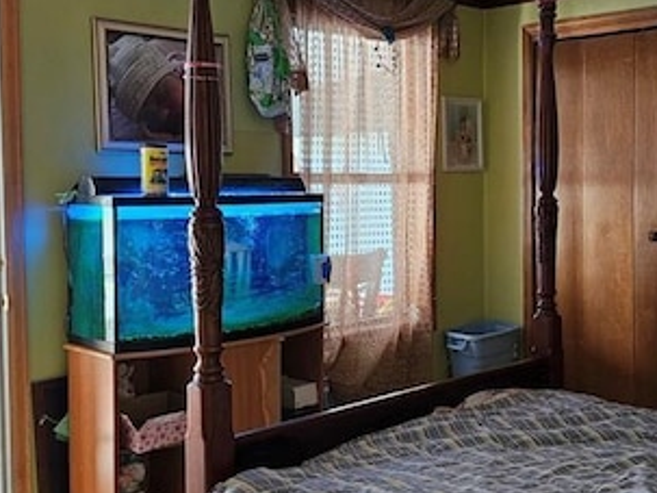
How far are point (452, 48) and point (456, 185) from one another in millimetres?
654

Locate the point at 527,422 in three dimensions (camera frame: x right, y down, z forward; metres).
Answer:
(0.51, 0.45, 2.43)

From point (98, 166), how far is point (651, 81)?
2.31 m

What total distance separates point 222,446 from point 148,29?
1836 mm

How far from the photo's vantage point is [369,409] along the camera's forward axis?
2.48 metres

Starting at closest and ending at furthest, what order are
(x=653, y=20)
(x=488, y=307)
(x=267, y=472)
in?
1. (x=267, y=472)
2. (x=653, y=20)
3. (x=488, y=307)

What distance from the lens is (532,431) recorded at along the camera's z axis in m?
2.39

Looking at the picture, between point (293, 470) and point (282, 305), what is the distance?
1.33m

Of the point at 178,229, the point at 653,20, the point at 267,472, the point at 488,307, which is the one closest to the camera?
the point at 267,472

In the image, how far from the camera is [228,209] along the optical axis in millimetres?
3251

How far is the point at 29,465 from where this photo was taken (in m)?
3.31

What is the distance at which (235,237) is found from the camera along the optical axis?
3.31 metres

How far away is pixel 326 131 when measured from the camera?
4027 millimetres

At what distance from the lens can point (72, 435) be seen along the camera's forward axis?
329 cm

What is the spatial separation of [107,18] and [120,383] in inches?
48.5

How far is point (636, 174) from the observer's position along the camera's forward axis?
4.12 meters

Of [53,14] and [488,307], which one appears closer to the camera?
[53,14]

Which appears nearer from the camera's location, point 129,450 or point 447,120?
point 129,450

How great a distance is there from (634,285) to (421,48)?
4.73ft

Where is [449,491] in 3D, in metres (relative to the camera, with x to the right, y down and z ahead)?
(0.25, 0.51, 1.99)

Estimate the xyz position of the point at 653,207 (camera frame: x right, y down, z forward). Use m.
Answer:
(1.42, -0.17, 4.07)

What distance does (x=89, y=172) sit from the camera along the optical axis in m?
3.38
